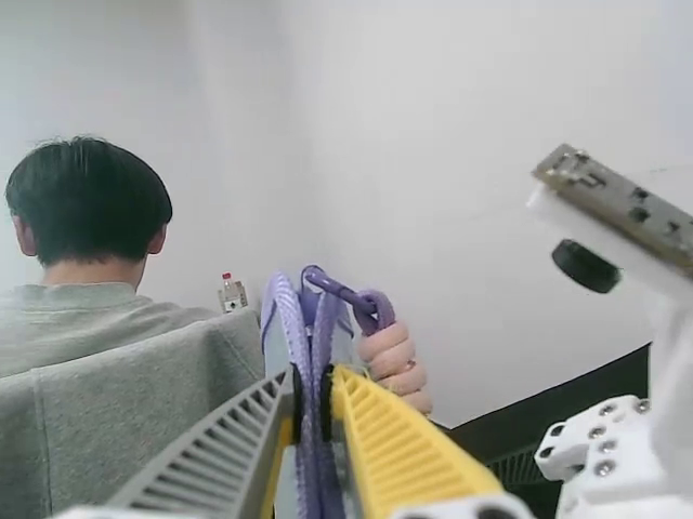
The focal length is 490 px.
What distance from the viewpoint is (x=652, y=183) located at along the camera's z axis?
2.240 ft

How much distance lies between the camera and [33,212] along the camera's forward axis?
0.594 m

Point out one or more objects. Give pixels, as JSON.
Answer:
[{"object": "pouch", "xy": [308, 323]}]

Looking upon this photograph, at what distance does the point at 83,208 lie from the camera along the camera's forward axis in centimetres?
60.1
